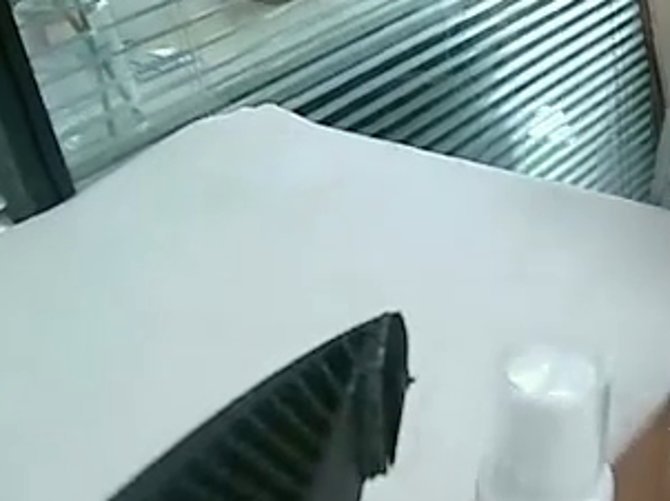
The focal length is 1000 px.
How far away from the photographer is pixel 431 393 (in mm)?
515

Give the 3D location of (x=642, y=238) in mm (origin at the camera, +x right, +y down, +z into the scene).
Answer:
(183, -7, 586)

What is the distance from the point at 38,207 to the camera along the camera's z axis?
81.2 cm

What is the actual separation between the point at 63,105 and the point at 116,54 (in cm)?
6.4

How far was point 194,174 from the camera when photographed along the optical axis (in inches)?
30.74

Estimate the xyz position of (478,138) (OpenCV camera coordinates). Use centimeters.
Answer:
(17.1, -13.4, 119.3)

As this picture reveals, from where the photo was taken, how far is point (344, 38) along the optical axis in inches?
40.51

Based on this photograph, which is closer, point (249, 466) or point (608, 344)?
point (249, 466)

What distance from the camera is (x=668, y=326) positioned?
51.4cm

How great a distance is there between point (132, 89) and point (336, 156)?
0.736 ft

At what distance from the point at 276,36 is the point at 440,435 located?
0.576 m

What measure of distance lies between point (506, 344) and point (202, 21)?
0.504 meters

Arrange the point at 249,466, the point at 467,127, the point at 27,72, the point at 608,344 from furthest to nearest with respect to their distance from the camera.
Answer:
the point at 467,127, the point at 27,72, the point at 608,344, the point at 249,466

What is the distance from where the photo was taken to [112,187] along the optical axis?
2.603ft

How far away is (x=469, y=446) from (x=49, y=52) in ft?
1.692

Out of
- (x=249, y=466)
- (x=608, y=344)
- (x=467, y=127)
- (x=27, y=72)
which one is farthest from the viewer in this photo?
(x=467, y=127)

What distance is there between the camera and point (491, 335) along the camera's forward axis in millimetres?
543

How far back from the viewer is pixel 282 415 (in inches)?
4.41

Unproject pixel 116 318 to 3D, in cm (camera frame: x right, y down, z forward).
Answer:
(-13.2, 4.0, 63.7)

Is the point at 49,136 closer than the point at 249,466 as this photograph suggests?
No

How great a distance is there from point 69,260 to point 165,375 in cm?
16.8

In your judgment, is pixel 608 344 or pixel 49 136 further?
pixel 49 136

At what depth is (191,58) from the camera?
913 mm
